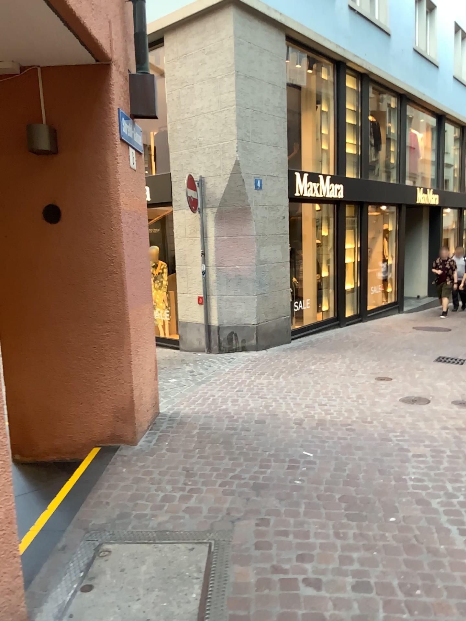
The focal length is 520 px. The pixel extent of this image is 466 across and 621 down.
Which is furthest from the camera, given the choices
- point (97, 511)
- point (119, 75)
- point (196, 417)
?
point (196, 417)

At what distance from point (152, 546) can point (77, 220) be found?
2.22 meters

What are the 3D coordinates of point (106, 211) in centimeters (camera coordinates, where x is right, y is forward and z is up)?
(-89, 368, 66)

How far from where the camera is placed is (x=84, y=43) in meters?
3.07

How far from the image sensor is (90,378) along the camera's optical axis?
3.82 metres

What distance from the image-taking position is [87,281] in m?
3.71

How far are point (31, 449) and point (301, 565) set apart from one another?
7.86 ft

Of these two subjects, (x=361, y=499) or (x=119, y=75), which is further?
(x=119, y=75)

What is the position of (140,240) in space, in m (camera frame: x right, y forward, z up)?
(-0.73, 4.13, 0.51)

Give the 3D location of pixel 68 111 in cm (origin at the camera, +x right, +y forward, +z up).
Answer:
(-113, 356, 133)

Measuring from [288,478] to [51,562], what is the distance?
1.50m

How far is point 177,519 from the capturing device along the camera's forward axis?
9.05ft

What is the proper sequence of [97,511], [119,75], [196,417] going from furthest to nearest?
[196,417], [119,75], [97,511]

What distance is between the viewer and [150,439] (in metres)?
4.01

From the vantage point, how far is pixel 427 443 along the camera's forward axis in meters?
3.85

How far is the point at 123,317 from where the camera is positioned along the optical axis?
12.8 feet

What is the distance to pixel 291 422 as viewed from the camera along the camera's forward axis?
14.5ft

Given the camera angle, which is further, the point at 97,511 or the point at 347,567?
the point at 97,511

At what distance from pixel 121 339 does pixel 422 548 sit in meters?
2.41

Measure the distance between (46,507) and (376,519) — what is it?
1.77m

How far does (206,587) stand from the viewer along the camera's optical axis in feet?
7.23

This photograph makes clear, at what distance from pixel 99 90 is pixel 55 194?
0.78 metres
